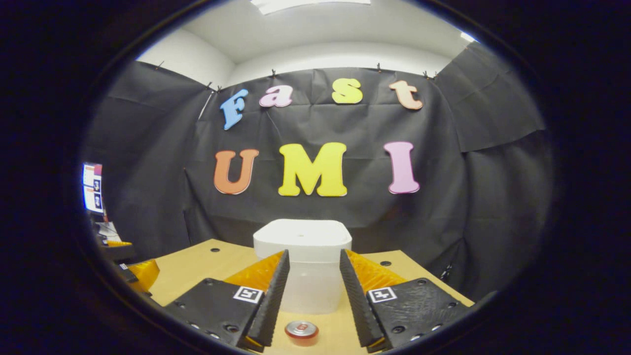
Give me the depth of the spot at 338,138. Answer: 31.7 inches
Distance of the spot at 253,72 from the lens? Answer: 40.0 inches
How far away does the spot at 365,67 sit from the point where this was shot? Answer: 31.5 inches
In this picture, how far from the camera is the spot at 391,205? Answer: 28.3 inches
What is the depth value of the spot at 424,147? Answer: 27.0 inches
